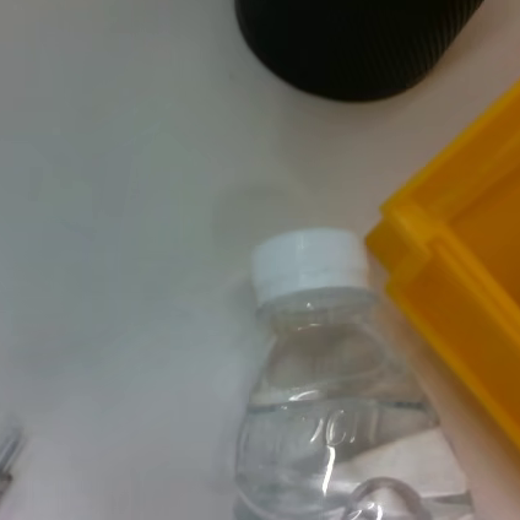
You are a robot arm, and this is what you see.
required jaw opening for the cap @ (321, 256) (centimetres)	1.6
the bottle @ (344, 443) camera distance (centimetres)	18.9
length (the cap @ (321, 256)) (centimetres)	3.2
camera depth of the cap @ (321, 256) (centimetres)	19.9
